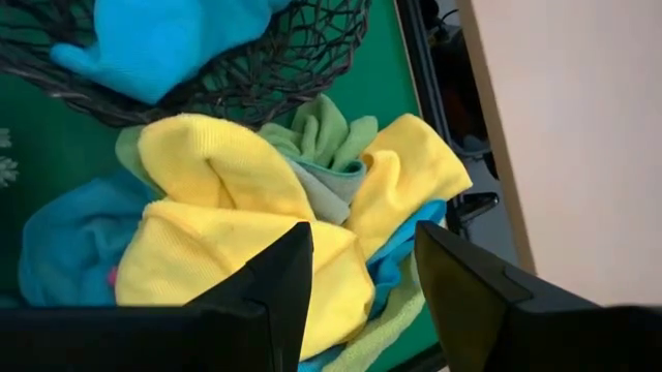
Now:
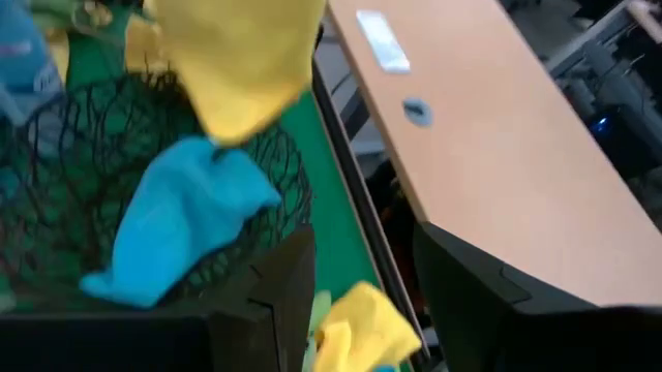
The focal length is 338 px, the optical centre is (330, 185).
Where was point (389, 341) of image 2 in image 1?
[441, 175]
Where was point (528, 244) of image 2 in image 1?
[579, 104]
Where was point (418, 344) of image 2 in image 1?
[468, 183]
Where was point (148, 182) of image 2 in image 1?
out of view
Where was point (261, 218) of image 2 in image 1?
[292, 14]
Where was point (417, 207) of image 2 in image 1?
[472, 40]
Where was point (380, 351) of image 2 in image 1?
[432, 184]
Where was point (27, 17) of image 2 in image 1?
out of view
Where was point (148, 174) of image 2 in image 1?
out of view
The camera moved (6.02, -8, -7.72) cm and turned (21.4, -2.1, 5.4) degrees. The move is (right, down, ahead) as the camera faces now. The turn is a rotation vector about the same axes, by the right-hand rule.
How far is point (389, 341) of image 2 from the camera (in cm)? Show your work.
Match in image 1: (441, 175)
Lens distortion: small
With the camera's turn undone = (441, 175) rotated by (-21.4, 2.1, -5.4) degrees = (466, 294)
Disparity in x = 466 - 389 = 77 px
Pixels from centre = 466 - 330 = 136 px
Depth = (focal length · move right - pixels from centre · move ahead) / disparity = (338 · 6.02 - 136 · (-7.72)) / 77 = (2034.76 - (-1049.92)) / 77 = 3084.68 / 77 = 40.1 cm
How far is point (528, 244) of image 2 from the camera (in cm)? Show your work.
Match in image 1: (579, 104)
Lens distortion: small
With the camera's turn undone = (579, 104) rotated by (-21.4, 2.1, -5.4) degrees = (588, 208)
Disparity in x = 588 - 528 = 60 px
Pixels from centre = 588 - 330 = 258 px
Depth = (focal length · move right - pixels from centre · move ahead) / disparity = (338 · 6.02 - 258 · (-7.72)) / 60 = (2034.76 - (-1991.76)) / 60 = 4026.52 / 60 = 67.1 cm
